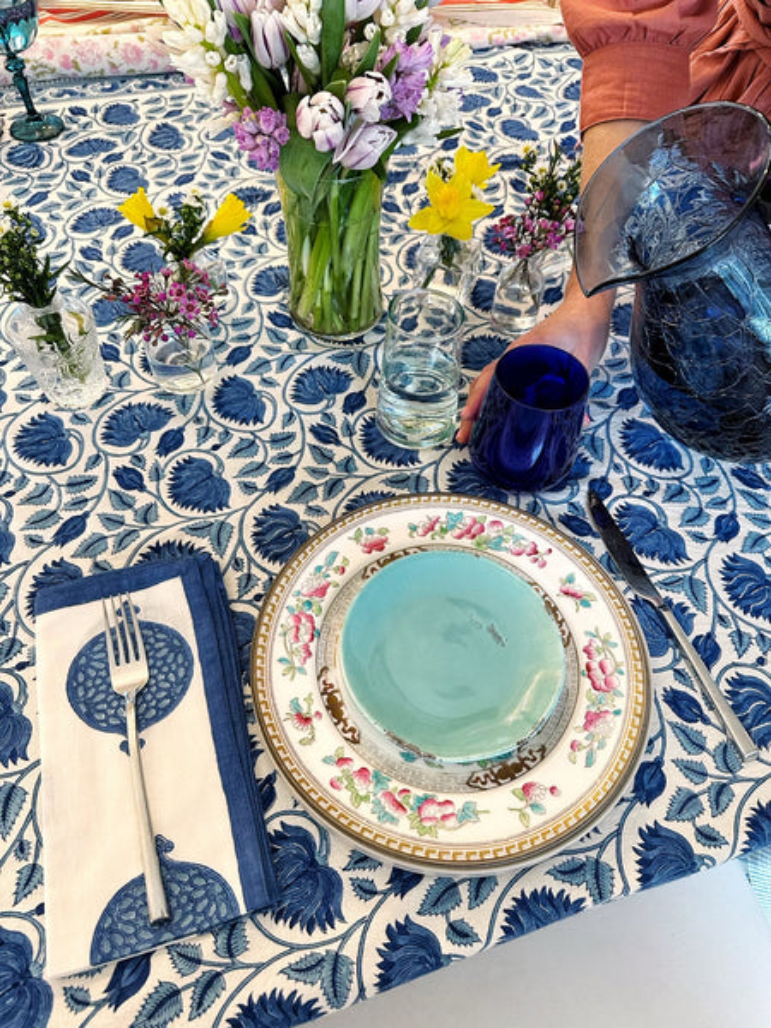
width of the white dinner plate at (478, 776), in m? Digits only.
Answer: 0.241
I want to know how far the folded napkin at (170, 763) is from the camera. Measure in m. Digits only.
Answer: 0.616
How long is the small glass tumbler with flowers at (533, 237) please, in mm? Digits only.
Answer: 161
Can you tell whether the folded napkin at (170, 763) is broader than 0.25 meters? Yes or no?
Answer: no
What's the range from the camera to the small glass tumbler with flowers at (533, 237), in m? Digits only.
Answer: 0.833
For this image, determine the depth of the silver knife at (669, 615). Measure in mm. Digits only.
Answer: 686
